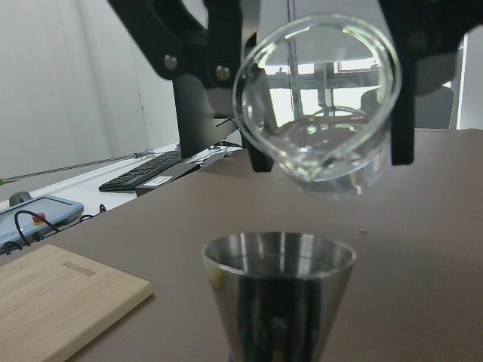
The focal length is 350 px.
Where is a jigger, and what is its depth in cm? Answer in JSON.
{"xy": [279, 283], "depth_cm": 8.6}
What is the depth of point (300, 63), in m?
0.106
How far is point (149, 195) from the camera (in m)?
0.789
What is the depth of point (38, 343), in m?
0.352
